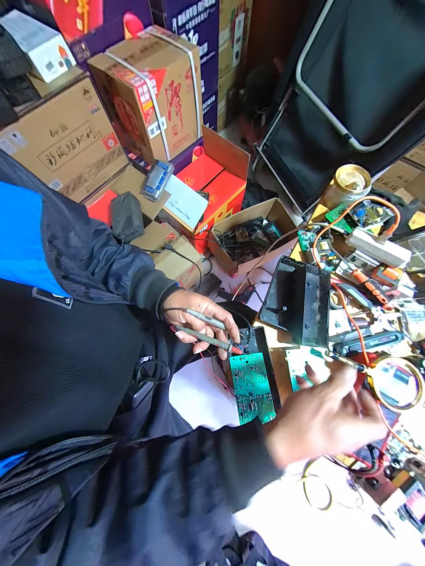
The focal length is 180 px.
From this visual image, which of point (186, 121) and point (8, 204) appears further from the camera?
point (186, 121)

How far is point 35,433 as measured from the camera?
19.8cm

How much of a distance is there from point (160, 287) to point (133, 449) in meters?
0.232

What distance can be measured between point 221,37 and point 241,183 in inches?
27.06

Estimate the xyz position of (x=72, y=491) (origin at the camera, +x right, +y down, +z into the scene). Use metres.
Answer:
(-0.151, 0.226, 0.197)

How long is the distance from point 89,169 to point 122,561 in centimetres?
100.4

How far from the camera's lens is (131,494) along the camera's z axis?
20.3cm

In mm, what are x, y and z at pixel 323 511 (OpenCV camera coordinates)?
(445, 916, 728)

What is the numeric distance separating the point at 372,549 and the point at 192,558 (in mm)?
1100

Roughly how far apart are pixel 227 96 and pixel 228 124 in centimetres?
14.6

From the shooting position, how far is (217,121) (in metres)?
1.127

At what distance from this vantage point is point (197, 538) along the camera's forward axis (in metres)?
0.184

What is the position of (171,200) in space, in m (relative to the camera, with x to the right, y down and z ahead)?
(-0.181, -0.361, 0.799)

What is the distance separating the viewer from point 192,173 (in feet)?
2.917

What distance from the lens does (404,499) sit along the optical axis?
284 mm

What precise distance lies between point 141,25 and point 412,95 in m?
0.919

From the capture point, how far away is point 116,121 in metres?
0.739

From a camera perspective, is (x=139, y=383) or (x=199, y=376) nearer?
(x=139, y=383)

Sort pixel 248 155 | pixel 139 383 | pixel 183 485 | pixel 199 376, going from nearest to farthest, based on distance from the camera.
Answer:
1. pixel 183 485
2. pixel 139 383
3. pixel 248 155
4. pixel 199 376

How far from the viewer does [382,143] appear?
563 millimetres

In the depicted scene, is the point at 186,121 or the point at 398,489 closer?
the point at 398,489

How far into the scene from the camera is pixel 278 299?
44.0 centimetres

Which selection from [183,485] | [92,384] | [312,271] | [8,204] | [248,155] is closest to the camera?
[8,204]
